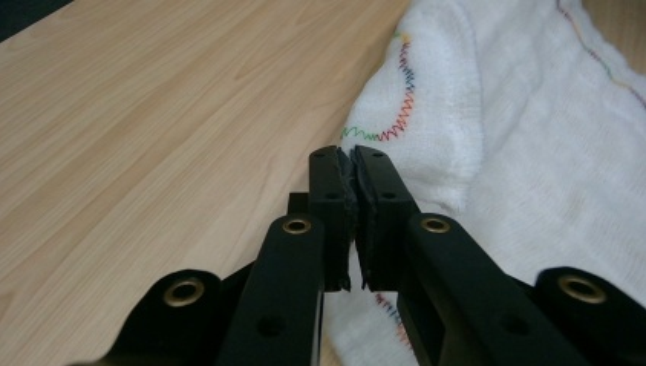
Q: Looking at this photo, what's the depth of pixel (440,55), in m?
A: 0.173 m
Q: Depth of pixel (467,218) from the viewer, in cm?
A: 17.7 cm
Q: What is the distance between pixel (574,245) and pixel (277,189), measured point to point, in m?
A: 0.159 m
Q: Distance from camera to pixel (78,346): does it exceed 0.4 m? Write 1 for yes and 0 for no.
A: 0
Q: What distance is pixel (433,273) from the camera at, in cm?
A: 6.5 cm
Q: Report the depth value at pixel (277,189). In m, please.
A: 0.188 m
